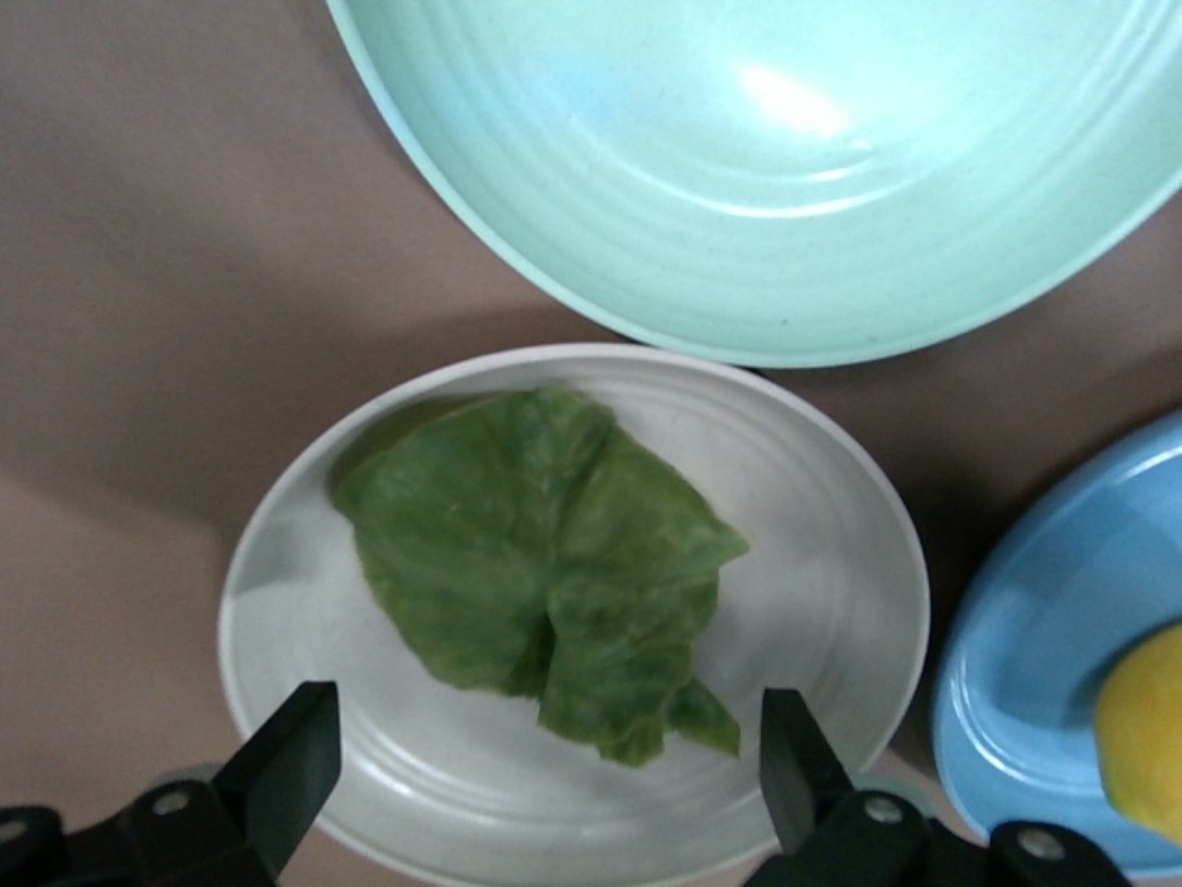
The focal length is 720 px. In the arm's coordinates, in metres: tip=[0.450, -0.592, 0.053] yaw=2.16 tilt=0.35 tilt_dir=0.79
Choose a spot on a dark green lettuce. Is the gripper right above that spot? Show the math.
Dark green lettuce: at (534, 564)
Where the gripper would land: (549, 630)
Error right in the picture: about -0.002 m
Error up in the picture: about 0.020 m
Picture right, in the arm's axes = (cos(yaw), sin(yaw)) = (cos(2.16), sin(2.16)) = (-0.556, 0.831)
Picture up, in the arm's axes = (-sin(yaw), cos(yaw)) = (-0.831, -0.556)
Move = error right * picture right + error up * picture up = -0.002 * (-0.556, 0.831) + 0.020 * (-0.831, -0.556) = (-0.016, -0.013) m
Goal = tip + move = (0.450, -0.592) + (-0.016, -0.013) = (0.434, -0.605) m
Distance to move = sqrt((-0.016)^2 + (-0.013)^2) = 0.021 m
Lined up (within 0.02 m)? 0.021 >= 0.02, so no
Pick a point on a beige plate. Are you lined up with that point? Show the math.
Beige plate: at (833, 553)
Where the gripper would land: (549, 630)
Error right in the picture: about 0.083 m
Error up in the picture: about 0.009 m
Picture right, in the arm's axes = (cos(yaw), sin(yaw)) = (cos(2.16), sin(2.16)) = (-0.556, 0.831)
Picture up, in the arm's axes = (-sin(yaw), cos(yaw)) = (-0.831, -0.556)
Move = error right * picture right + error up * picture up = 0.083 * (-0.556, 0.831) + 0.009 * (-0.831, -0.556) = (-0.054, 0.064) m
Goal = tip + move = (0.450, -0.592) + (-0.054, 0.064) = (0.396, -0.528) m
Distance to move = sqrt((-0.054)^2 + 0.064^2) = 0.084 m
Lined up (within 0.02 m)? 0.084 >= 0.02, so no
